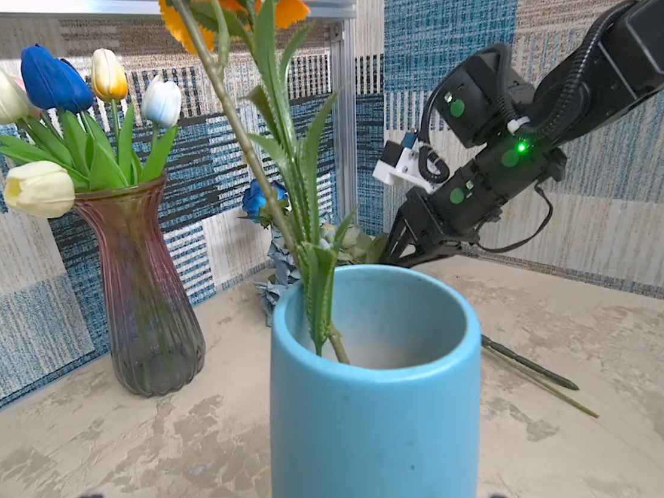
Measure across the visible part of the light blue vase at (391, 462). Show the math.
Physical span ≈ 7.0 cm
Edge pixels: (272, 462), (477, 462)
Span in pixels = 477 - 272 = 205 px
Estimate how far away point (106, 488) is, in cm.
35.2
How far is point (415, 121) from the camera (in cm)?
72.5
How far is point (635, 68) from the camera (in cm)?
28.1
